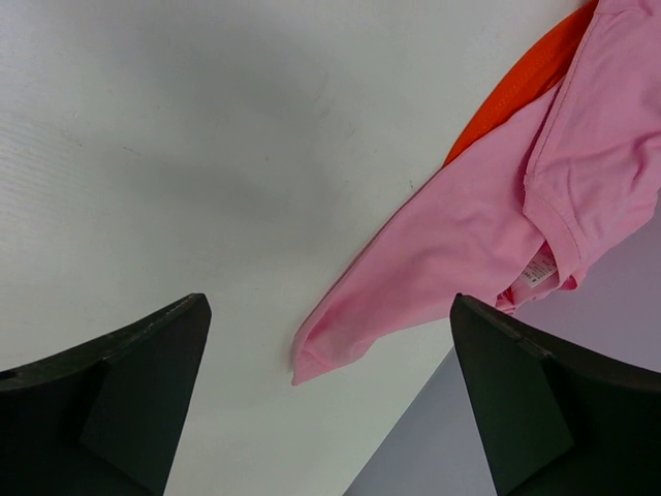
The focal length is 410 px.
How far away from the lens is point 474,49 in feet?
0.822

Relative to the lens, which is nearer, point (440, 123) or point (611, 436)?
point (611, 436)

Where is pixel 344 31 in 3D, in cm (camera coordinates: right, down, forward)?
(0.9, -11.0, 20.7)

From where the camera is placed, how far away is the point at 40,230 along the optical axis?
0.186m

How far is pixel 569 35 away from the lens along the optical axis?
0.902ft

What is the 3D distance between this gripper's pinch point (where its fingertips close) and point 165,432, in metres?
0.066

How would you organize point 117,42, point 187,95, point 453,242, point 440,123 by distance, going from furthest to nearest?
point 453,242
point 440,123
point 187,95
point 117,42

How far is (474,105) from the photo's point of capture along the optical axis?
0.274 metres

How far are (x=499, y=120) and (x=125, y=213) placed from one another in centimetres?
24.7

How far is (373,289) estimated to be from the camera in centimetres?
29.5

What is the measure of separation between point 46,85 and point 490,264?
0.291m

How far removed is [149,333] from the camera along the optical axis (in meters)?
0.104

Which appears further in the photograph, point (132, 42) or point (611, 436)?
point (132, 42)

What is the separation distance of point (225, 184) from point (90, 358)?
14.3 centimetres

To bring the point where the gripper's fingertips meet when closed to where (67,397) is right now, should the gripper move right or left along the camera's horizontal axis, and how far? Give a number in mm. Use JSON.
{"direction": "left", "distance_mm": 46}

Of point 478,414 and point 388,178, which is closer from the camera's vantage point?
point 478,414

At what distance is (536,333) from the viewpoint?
101mm

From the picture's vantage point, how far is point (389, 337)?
0.359 meters

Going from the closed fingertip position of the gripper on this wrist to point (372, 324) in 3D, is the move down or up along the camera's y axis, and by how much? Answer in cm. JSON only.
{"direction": "down", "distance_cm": 3.4}

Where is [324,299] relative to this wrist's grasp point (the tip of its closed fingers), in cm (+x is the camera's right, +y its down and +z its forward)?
(-0.2, 1.7, 14.5)

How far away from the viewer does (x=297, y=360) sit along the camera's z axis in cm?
29.9

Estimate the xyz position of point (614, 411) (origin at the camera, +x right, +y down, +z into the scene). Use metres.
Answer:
(0.045, 0.026, 0.063)

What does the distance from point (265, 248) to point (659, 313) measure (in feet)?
1.154

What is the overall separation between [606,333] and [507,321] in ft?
1.147

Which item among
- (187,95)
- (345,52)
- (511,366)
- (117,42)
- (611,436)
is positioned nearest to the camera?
(611,436)

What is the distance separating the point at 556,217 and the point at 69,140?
0.304 m

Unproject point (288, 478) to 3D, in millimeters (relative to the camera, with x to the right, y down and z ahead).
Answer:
(-38, 229, 398)
